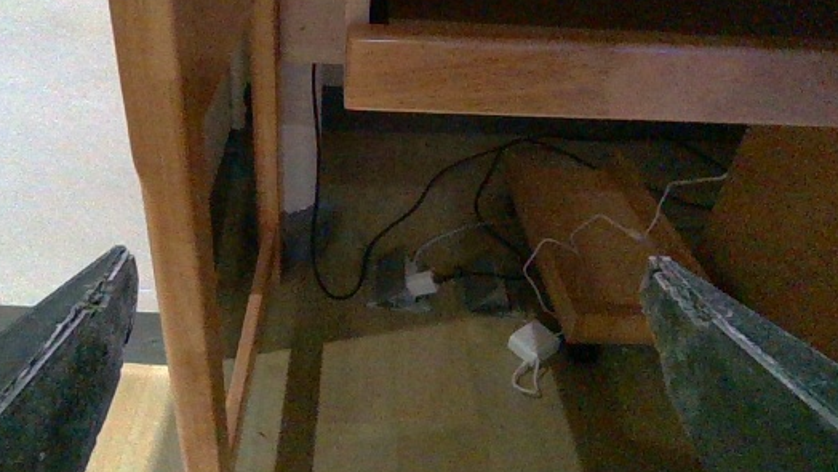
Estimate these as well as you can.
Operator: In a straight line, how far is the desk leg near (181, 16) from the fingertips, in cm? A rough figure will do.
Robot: 30
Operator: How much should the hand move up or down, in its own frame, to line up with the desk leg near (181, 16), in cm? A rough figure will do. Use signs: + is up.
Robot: -5
